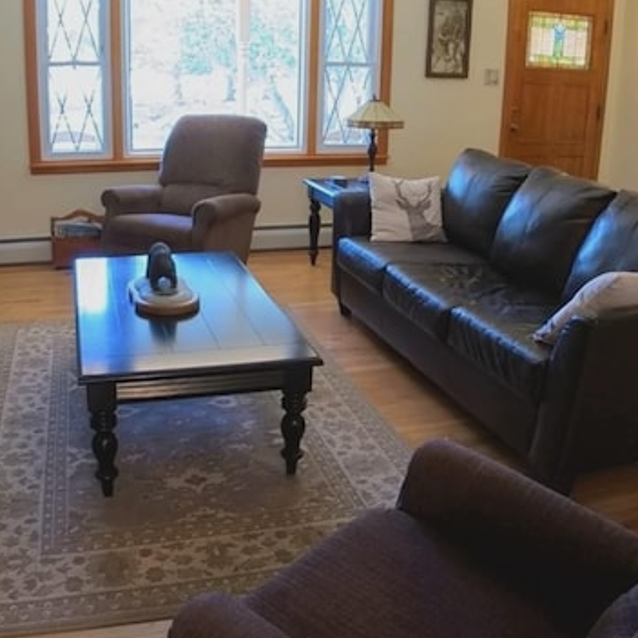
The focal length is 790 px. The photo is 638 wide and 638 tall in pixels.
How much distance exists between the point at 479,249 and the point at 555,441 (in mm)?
1524

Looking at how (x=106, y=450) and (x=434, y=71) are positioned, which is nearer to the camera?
(x=106, y=450)

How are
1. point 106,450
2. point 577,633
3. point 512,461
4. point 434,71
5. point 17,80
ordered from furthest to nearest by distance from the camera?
point 434,71, point 17,80, point 512,461, point 106,450, point 577,633

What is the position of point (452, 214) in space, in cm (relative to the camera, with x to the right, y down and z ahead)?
(68, -54, 409)

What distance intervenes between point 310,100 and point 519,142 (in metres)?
1.79

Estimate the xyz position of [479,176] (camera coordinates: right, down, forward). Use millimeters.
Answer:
(801, -719, 3977)

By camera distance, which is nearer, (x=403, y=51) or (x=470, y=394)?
(x=470, y=394)

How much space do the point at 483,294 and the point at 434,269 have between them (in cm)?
37

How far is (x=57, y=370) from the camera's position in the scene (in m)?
3.46

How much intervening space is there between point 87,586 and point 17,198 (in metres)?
3.50

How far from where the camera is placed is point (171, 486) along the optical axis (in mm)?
2636

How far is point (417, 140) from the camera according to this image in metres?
5.84

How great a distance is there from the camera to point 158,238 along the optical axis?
4.37 m

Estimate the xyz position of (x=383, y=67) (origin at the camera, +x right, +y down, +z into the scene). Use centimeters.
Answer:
(46, -179, 554)

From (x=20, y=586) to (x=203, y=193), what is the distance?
3056 millimetres

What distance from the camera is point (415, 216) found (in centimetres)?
409

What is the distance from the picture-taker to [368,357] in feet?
12.4

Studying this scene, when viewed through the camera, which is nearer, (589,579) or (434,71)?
(589,579)

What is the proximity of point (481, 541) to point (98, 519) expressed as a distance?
52.2 inches

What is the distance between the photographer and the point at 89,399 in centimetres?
242

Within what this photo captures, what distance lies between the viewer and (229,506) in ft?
8.35

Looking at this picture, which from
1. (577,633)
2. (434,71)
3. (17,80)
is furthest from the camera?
(434,71)

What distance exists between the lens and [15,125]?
489 cm
